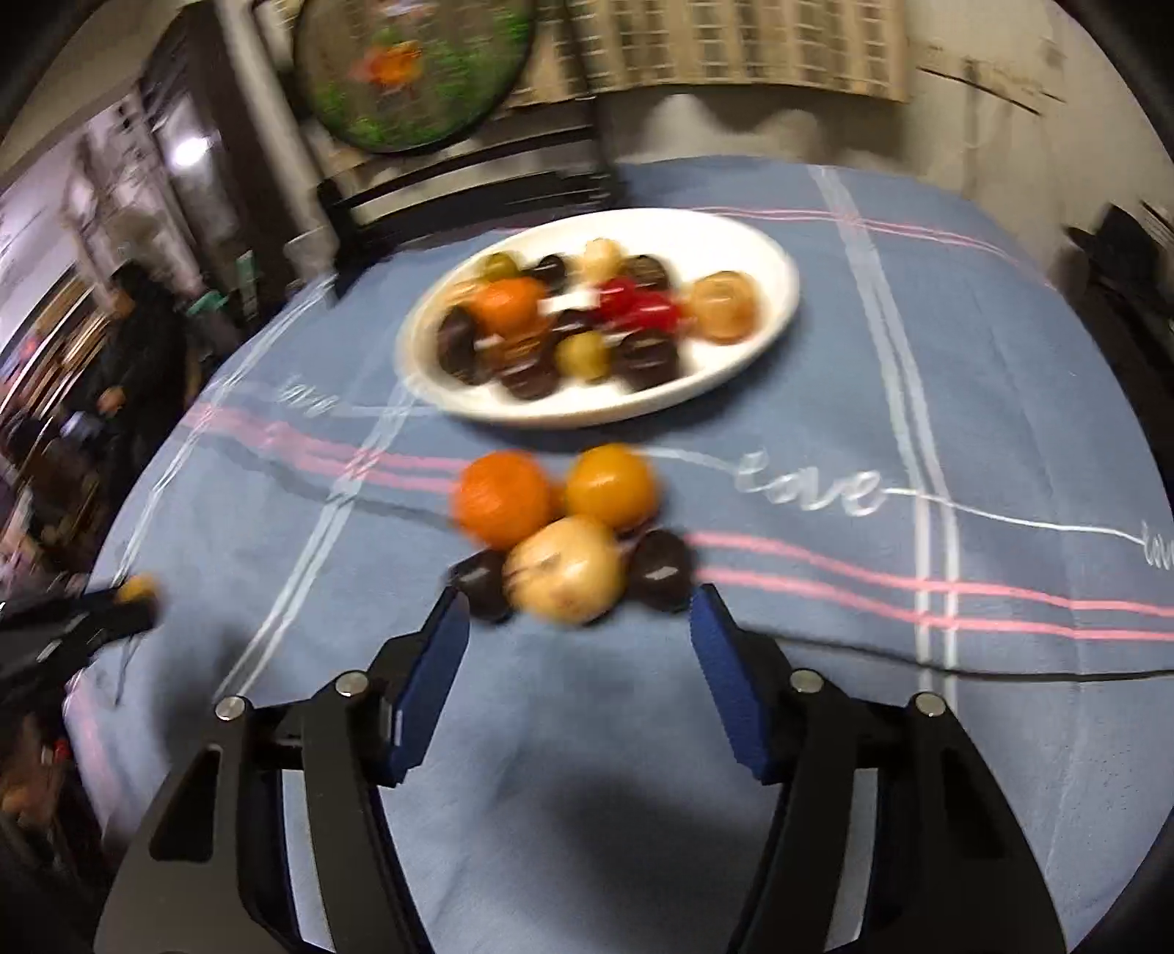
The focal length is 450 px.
(1) Which sits closer to the camera, the white oval plate or the pale peach-coloured fruit, in this frame?
Solution: The pale peach-coloured fruit.
(2) Width of the pale peach-coloured fruit please. A rough figure will do.
Solution: 2 inches.
(3) Report the point-to-point distance between the pale peach-coloured fruit located at [566, 569] and the white oval plate located at [764, 257]. A rough figure will do.
Solution: 9 inches.
